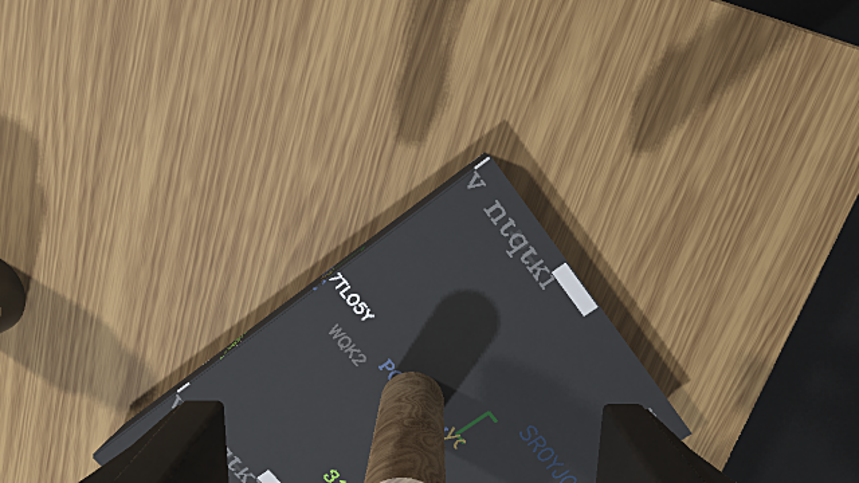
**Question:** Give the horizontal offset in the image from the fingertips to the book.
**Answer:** Looks like 1.0 cm to the right.

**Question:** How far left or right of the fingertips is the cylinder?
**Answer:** Close to 0.3 cm to the left.

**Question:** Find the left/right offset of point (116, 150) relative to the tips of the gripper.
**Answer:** Something like 13.5 cm to the left.

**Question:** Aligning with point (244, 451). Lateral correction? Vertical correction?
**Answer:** Jog 7.9 cm to the left and 7.2 cm down.

